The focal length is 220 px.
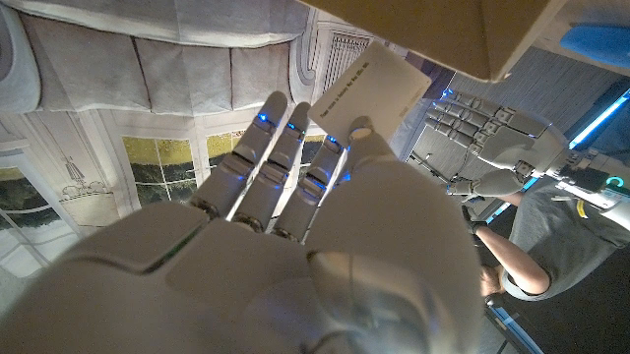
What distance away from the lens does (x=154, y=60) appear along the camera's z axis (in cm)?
46.4

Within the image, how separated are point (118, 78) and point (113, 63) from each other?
0.088ft

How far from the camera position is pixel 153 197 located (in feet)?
2.066

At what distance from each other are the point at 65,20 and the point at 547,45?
987mm

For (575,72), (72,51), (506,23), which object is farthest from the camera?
(575,72)

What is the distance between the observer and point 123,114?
509mm

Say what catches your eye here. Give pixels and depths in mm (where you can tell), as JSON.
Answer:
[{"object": "box", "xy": [443, 29], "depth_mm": 107}, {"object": "card", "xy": [368, 88]}]

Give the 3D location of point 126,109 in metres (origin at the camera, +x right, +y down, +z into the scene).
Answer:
(-0.438, -0.159, 0.505)

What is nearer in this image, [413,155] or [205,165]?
[205,165]

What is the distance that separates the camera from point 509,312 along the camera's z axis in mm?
1487

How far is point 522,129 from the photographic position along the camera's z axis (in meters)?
0.334

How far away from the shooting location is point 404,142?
1.129 m

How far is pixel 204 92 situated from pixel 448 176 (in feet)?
6.465

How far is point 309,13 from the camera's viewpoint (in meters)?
0.560

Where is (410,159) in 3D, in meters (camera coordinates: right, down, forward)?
(0.913, -0.220, 2.119)

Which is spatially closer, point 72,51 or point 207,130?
point 72,51

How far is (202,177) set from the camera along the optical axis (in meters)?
0.666

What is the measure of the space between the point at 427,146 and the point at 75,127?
2143mm
